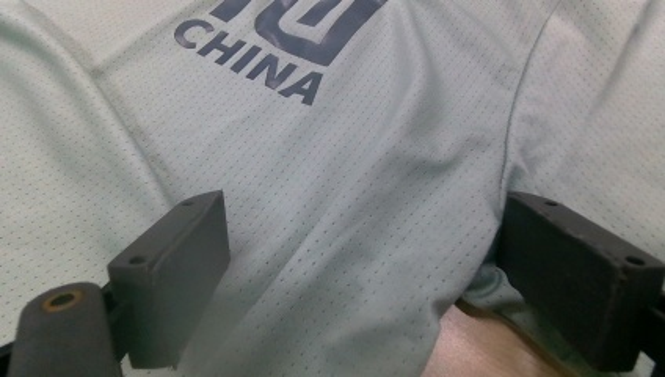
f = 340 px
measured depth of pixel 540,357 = 8cm
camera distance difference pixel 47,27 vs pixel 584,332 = 9cm
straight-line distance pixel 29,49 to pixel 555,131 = 22cm
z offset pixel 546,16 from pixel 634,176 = 6cm
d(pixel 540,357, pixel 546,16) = 15cm
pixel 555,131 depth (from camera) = 11cm
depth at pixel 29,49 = 16cm
